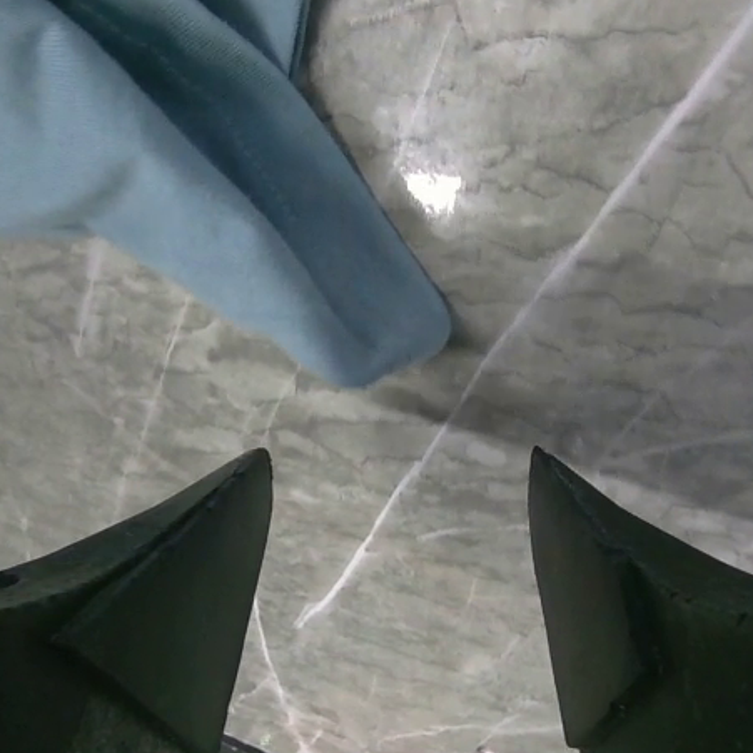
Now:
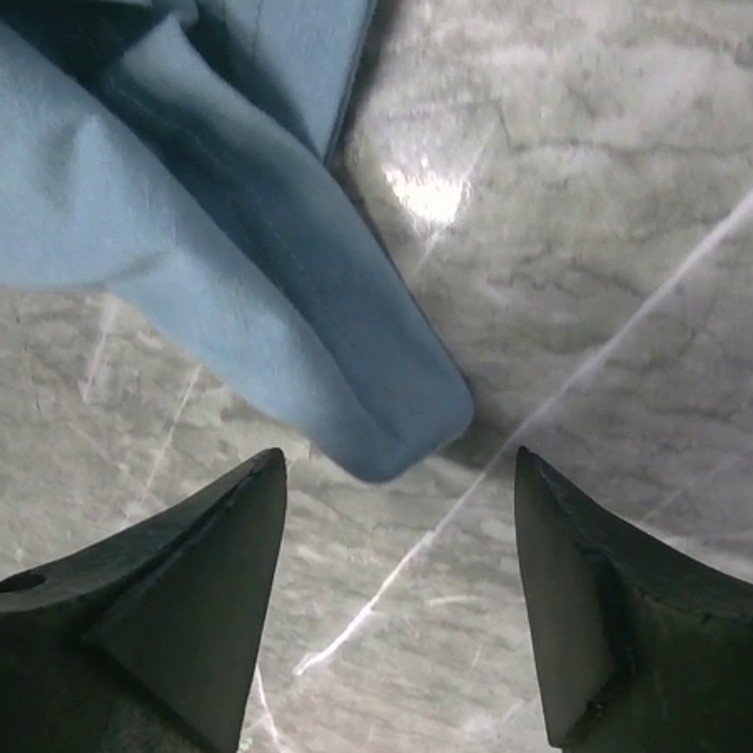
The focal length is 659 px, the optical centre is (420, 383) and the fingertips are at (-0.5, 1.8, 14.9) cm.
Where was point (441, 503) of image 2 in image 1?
[426, 430]
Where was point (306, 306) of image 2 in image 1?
[276, 218]
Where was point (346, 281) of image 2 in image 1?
[318, 198]
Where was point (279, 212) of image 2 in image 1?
[249, 132]
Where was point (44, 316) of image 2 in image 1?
[33, 269]
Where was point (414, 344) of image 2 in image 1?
[388, 260]
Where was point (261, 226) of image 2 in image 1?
[231, 145]
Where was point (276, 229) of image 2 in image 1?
[246, 148]
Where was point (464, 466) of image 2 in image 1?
[446, 389]
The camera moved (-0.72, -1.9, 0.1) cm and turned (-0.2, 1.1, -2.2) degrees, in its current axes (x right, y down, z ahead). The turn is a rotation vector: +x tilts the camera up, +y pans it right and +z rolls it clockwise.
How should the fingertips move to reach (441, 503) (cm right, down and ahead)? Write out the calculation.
Same point in image 1: (426, 430)
Lens distortion: small
Without the rotation = (426, 430) rotated by (0.2, -1.1, 2.2) degrees = (412, 428)
Shift in y = 428 − 503 = -75 px
Pixels from centre = 428 − 383 = 45 px
Depth = (focal length × move down − pixels from centre × move ahead) / shift = (659 × (-1.9) − 45 × 0.1) / (-75) = (-1252.1 − 4.5) / (-75) = -1256.6 / (-75) = 16.8 cm
Right of the camera = (x − centre x) × depth / focal length = (441 − 420) × 16.8 / 659 = 0.5 cm
Down from the camera = (y − centre y) × depth / focal length = (503 − 383) × 16.8 / 659 = 3.1 cm
Offset = (right, down, depth) − fingertips = (0.5, 3.1, 16.8) − (-0.5, 1.8, 14.9) = (1.0, 1.3, 1.9) cm
Between the fingers? no
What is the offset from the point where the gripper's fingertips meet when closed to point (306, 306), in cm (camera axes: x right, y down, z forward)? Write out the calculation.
Same point in image 1: (276, 218)
Lens distortion: small
Without the rotation = (276, 218) rotated by (0.2, -1.1, 2.2) degrees = (269, 209)
Shift in y = 209 − 306 = -97 px
Pixels from centre = 209 − 383 = -174 px
Depth = (focal length × move down − pixels from centre × move ahead) / shift = (659 × (-1.9) − (-174) × 0.1) / (-97) = (-1252.1 − (-17.4)) / (-97) = -1234.7 / (-97) = 12.7 cm
Right of the camera = (x − centre x) × depth / focal length = (306 − 420) × 12.7 / 659 = -2.2 cm
Down from the camera = (y − centre y) × depth / focal length = (306 − 383) × 12.7 / 659 = -1.5 cm
Offset = (right, down, depth) − fingertips = (-2.2, -1.5, 12.7) − (-0.5, 1.8, 14.9) = (-1.7, -3.3, -2.2) cm
Between the fingers? no
